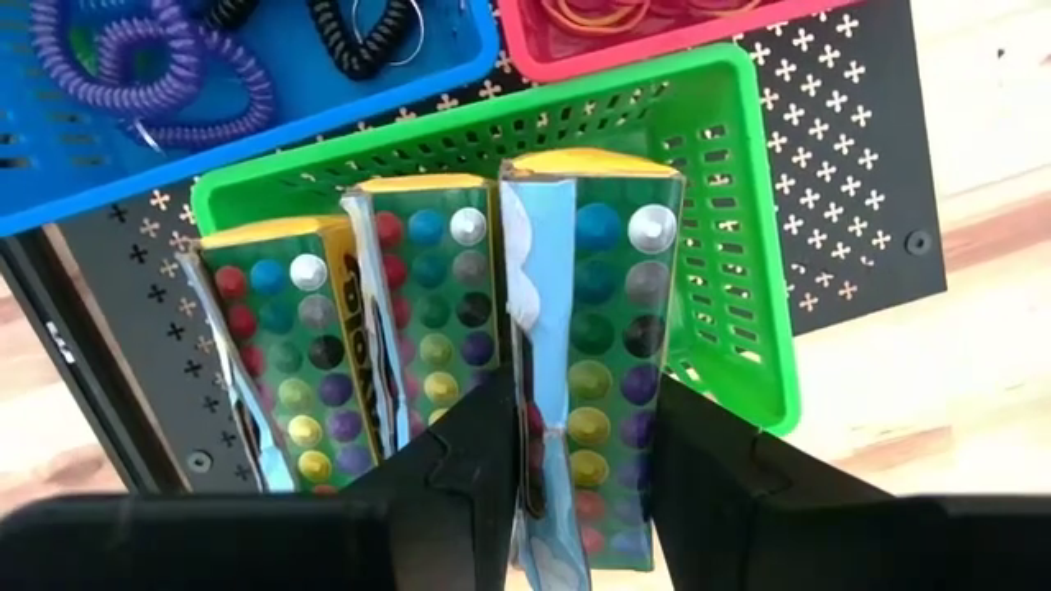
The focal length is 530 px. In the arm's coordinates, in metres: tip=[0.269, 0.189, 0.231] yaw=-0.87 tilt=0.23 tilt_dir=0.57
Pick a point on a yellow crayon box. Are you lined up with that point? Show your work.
Yellow crayon box: pixel (587, 312)
Spot straight below the gripper: (579, 393)
Gap right in the image: about -0.003 m
Gap up in the image: about 0.021 m
Image right, in the arm's axes = (cos(yaw), sin(yaw)) = (cos(-0.87), sin(-0.87)) = (0.645, -0.764)
Image up, in the arm's axes = (-sin(yaw), cos(yaw)) = (0.764, 0.645)
Move = gap right * image right + gap up * image up = -0.003 * (0.645, -0.764) + 0.021 * (0.764, 0.645) = (0.014, 0.016) m
Target = tip + move = (0.269, 0.189) + (0.014, 0.016) = (0.283, 0.205) m
Distance to move = sqrt(0.014^2 + 0.016^2) = 0.021 m
Lined up (within 0.02 m)? 0.021 >= 0.02, so no
